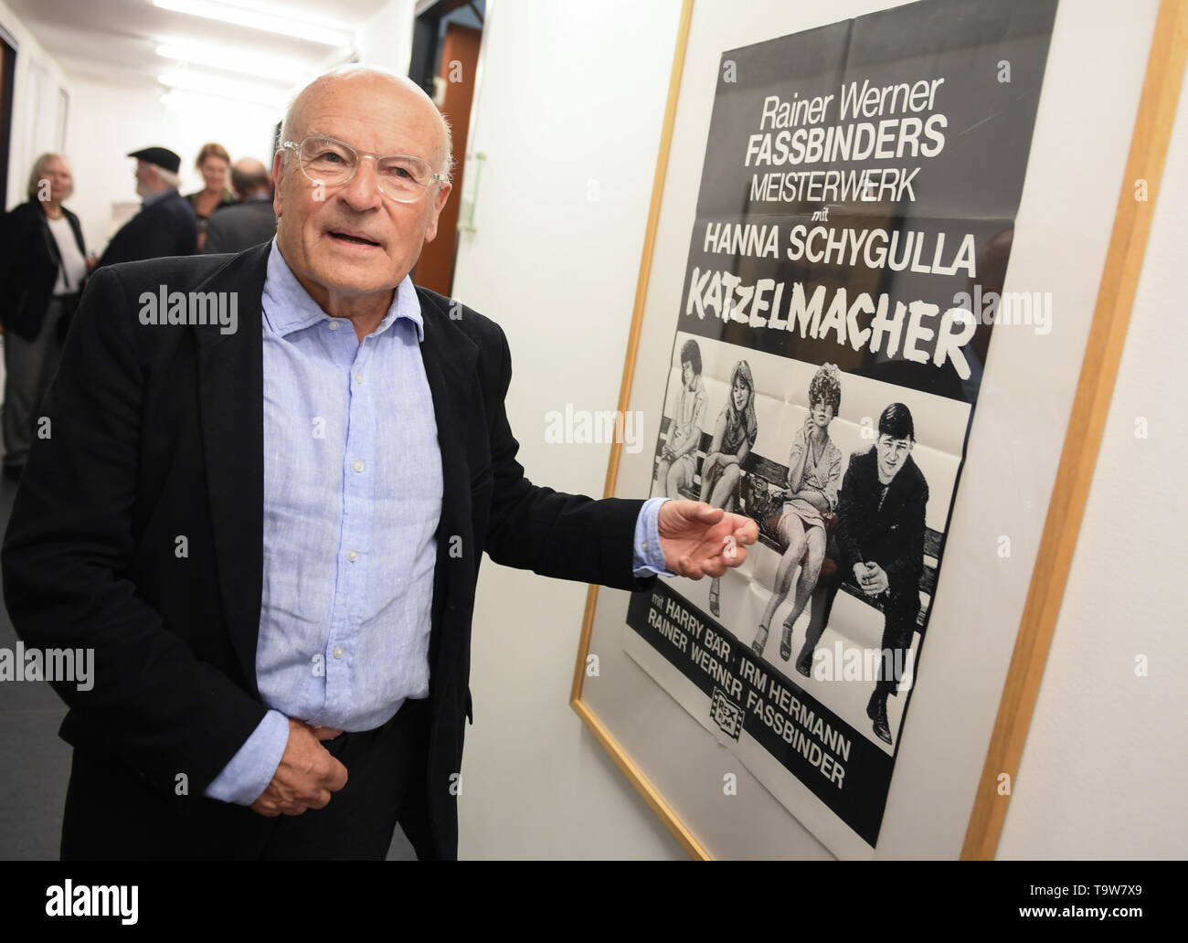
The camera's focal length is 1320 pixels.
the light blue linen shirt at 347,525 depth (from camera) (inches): 44
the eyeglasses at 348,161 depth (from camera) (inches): 44
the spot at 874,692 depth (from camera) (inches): 41
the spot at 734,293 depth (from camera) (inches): 49
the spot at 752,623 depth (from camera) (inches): 47
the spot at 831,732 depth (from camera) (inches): 42
